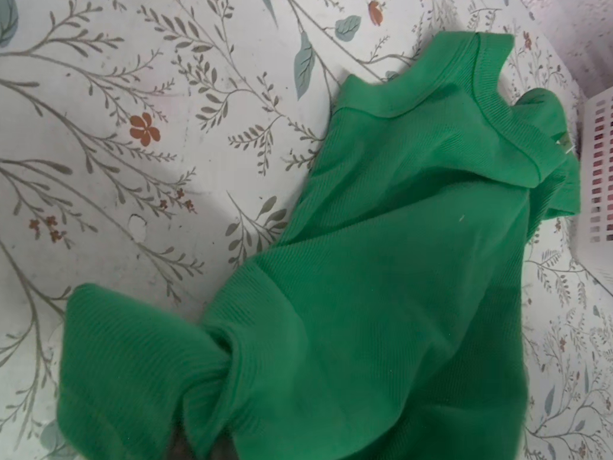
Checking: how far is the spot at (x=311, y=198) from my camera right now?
23.0 centimetres from the camera.

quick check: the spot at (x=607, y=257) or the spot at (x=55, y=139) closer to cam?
Should be the spot at (x=55, y=139).

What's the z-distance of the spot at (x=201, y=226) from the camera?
The camera is 18.6 centimetres from the spot at (x=201, y=226).

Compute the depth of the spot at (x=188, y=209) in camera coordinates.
18.1 centimetres.

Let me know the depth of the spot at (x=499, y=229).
32.1 centimetres, roughly.

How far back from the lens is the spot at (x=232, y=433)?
8.9 centimetres from the camera.

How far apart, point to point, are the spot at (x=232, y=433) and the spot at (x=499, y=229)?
Approximately 27.7 centimetres.

